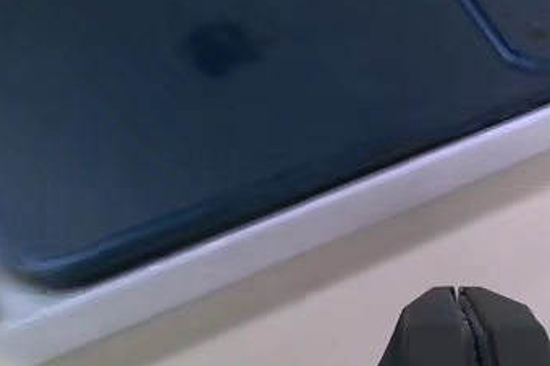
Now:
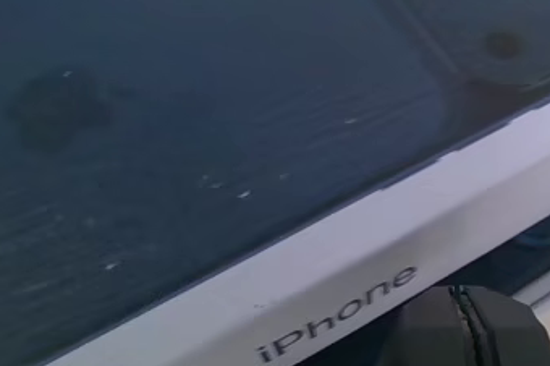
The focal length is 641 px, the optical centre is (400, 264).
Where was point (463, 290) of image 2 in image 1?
on the gripper
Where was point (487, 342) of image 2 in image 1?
on the gripper
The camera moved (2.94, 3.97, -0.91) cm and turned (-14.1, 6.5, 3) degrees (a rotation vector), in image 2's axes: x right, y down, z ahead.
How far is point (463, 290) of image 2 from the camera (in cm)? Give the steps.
Match in image 1: it moves with the camera, so can't triangulate
Estimated depth: about 8.7 cm
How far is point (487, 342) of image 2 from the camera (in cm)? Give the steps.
Match in image 1: it moves with the camera, so can't triangulate
Estimated depth: about 7.5 cm
